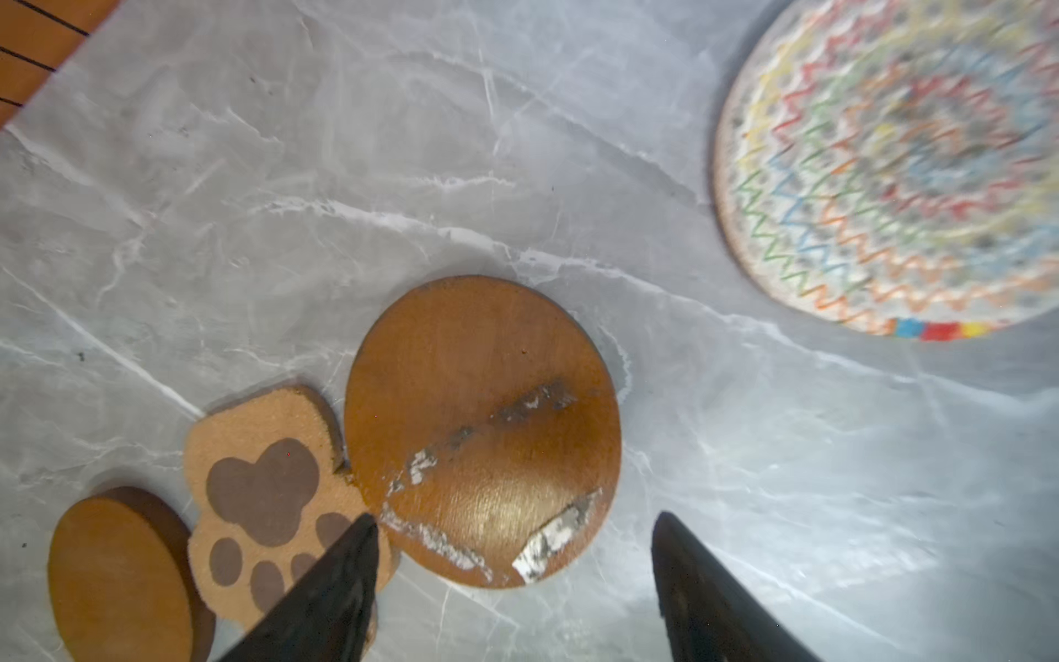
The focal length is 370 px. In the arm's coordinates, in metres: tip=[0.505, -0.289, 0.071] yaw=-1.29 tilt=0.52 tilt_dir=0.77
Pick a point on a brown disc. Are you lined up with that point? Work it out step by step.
Brown disc: at (483, 433)
Where the gripper would land: (540, 477)
Offset right in the image ≈ -0.021 m
Offset up in the image ≈ 0.013 m
Image right, in the arm's axes = (cos(yaw), sin(yaw)) = (cos(-1.29), sin(-1.29)) = (0.277, -0.961)
Image up, in the arm's axes = (-sin(yaw), cos(yaw)) = (0.961, 0.277)
Move = offset right × image right + offset up × image up = -0.021 × (0.277, -0.961) + 0.013 × (0.961, 0.277) = (0.007, 0.024) m
Goal = tip + move = (0.505, -0.289) + (0.007, 0.024) = (0.512, -0.265) m
Distance to move = √(0.007² + 0.024²) = 0.025 m
Lined up (within 0.02 m)? 0.025 ≥ 0.02, so no
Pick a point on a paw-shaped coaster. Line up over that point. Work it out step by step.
Paw-shaped coaster: at (262, 458)
Where the gripper would land: (540, 477)
Offset right in the image ≈ -0.130 m
Offset up in the image ≈ -0.007 m (measured parallel to the ground, though from here the point appears above the landing spot)
Image right, in the arm's axes = (cos(yaw), sin(yaw)) = (cos(-1.29), sin(-1.29)) = (0.277, -0.961)
Image up, in the arm's axes = (-sin(yaw), cos(yaw)) = (0.961, 0.277)
Move = offset right × image right + offset up × image up = -0.130 × (0.277, -0.961) + (-0.007) × (0.961, 0.277) = (-0.043, 0.123) m
Goal = tip + move = (0.505, -0.289) + (-0.043, 0.123) = (0.462, -0.166) m
Distance to move = √((-0.043)² + 0.123²) = 0.130 m
Lined up before the move (within 0.02 m)? 0.130 ≥ 0.02, so no
